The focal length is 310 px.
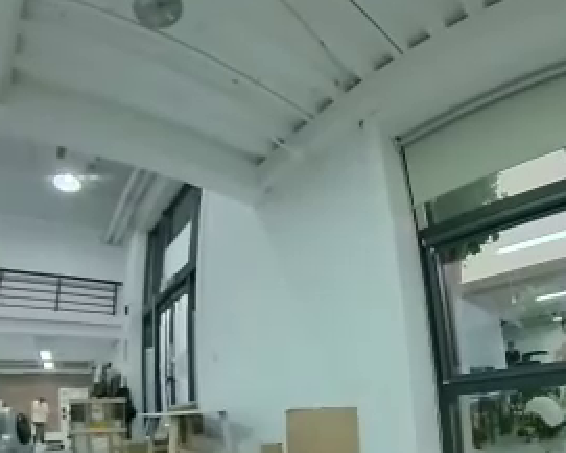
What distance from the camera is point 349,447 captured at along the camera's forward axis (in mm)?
1317

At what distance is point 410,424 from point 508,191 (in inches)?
52.02

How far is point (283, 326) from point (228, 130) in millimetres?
1500

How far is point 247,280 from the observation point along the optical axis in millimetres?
2652

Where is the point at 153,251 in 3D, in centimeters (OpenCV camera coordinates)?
(-266.7, 39.8, 668.0)

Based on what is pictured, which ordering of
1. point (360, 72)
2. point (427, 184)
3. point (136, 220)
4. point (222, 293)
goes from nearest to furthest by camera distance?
point (427, 184) → point (360, 72) → point (222, 293) → point (136, 220)

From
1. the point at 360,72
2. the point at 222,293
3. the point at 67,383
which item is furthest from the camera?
the point at 67,383

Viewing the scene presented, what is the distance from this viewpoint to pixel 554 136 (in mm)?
1288

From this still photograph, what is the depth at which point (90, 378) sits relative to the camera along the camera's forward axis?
546.0 cm

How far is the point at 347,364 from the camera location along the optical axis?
1537 mm

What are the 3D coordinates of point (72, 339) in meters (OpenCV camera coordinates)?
(-4.306, 1.853, 5.746)

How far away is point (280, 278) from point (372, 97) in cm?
132.6

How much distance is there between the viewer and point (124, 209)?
261.12 inches

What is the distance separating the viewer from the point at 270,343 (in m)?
2.154

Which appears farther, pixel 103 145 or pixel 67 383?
pixel 67 383

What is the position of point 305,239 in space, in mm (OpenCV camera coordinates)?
(150, 79, 2174)

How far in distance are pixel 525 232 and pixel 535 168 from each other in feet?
1.200

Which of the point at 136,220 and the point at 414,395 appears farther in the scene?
the point at 136,220

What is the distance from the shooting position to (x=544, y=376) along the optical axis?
964 mm

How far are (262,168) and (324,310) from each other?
1.409 meters

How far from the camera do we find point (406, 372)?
1238 mm

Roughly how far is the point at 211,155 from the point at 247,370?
1.664 meters

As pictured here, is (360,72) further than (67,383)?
No
